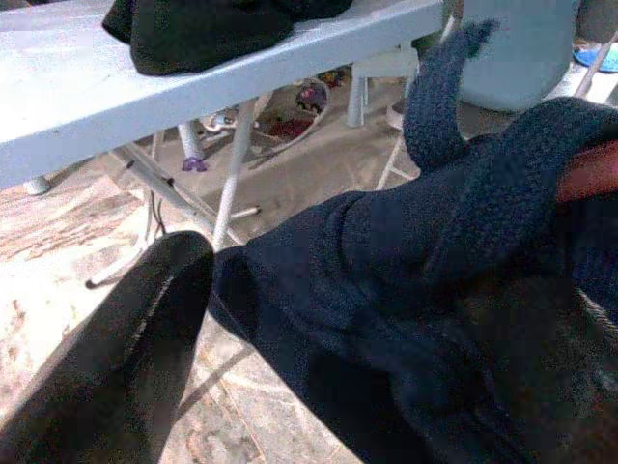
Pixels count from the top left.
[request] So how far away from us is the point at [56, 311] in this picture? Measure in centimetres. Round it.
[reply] 115
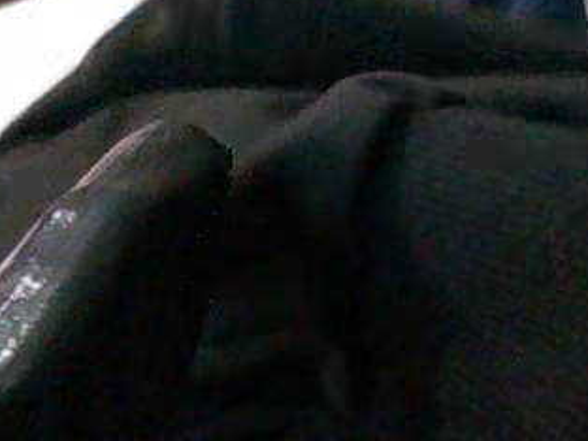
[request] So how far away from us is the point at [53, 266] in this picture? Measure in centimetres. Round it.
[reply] 7
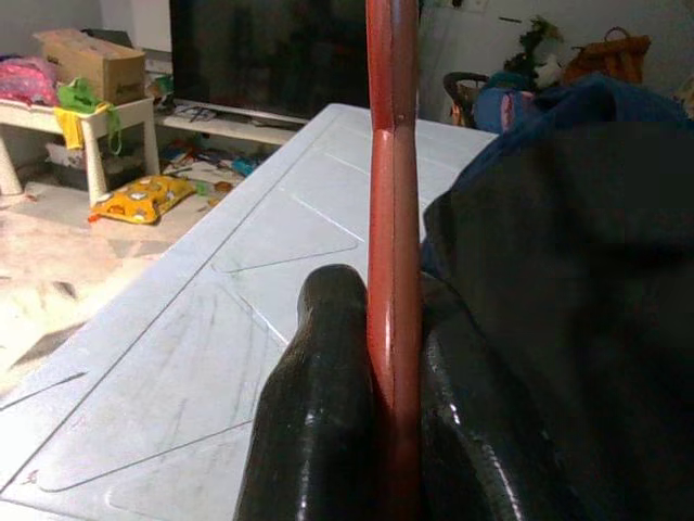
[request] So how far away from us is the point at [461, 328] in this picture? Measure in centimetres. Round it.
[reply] 7
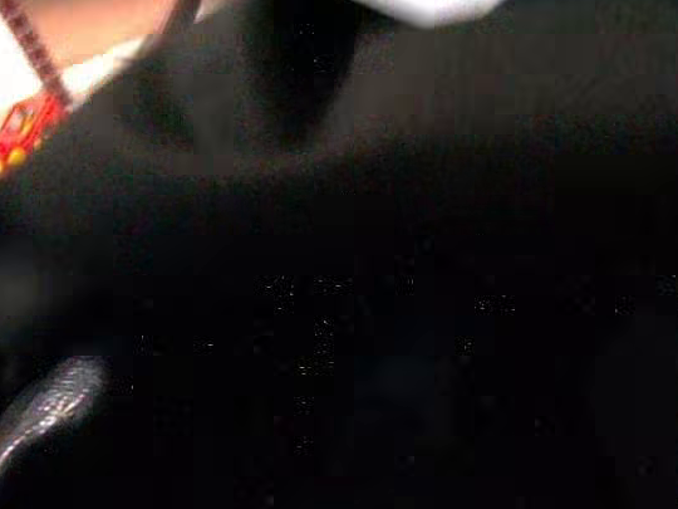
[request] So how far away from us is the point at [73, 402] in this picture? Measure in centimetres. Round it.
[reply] 6
